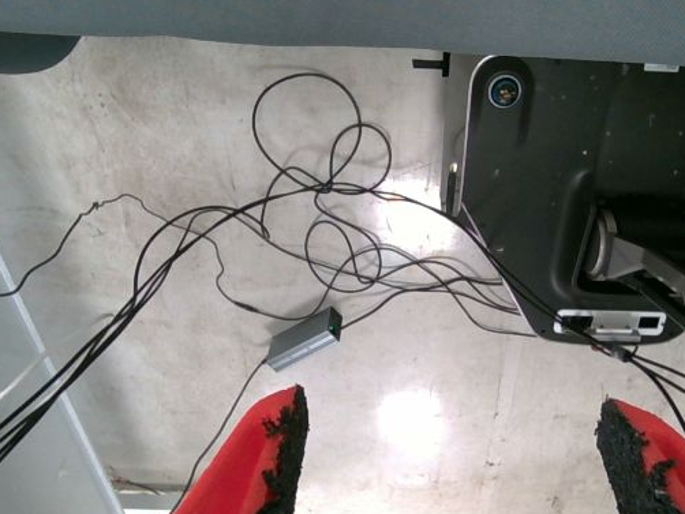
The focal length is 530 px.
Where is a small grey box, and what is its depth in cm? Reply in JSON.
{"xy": [318, 331], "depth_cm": 132.9}
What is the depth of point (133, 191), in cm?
118.4
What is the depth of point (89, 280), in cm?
132.8
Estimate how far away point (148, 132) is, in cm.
110.6
